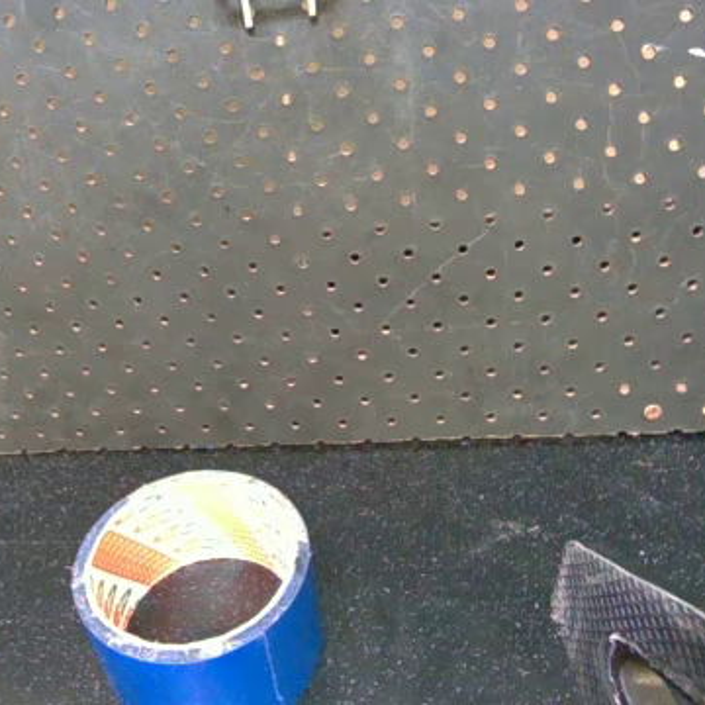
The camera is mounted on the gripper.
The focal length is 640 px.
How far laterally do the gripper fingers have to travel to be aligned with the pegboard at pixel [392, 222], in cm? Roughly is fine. 6 centimetres to the right
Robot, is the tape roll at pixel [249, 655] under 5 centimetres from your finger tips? No
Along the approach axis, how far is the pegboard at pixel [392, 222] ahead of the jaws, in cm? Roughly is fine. 22 centimetres
